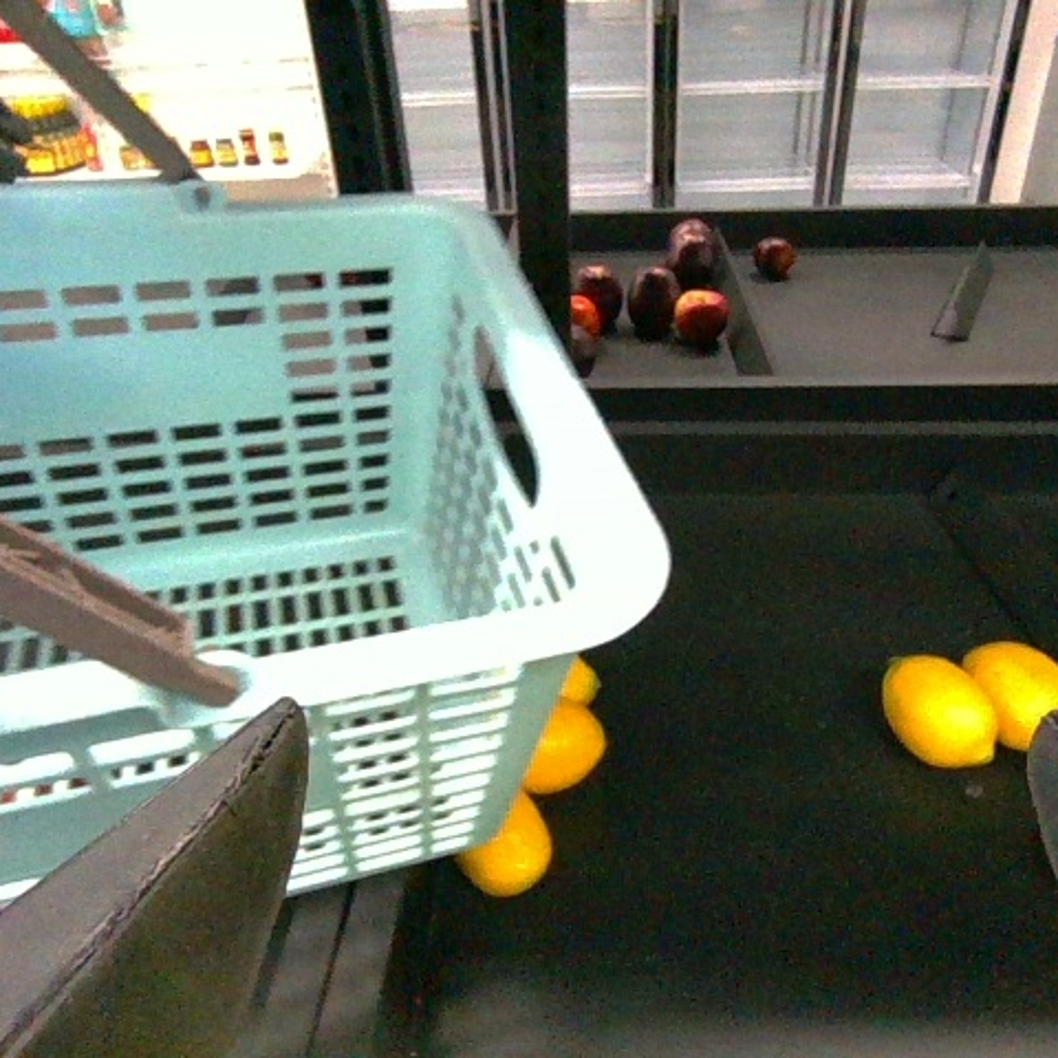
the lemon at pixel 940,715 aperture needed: 0.070 metres
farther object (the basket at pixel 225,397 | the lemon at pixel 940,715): the lemon
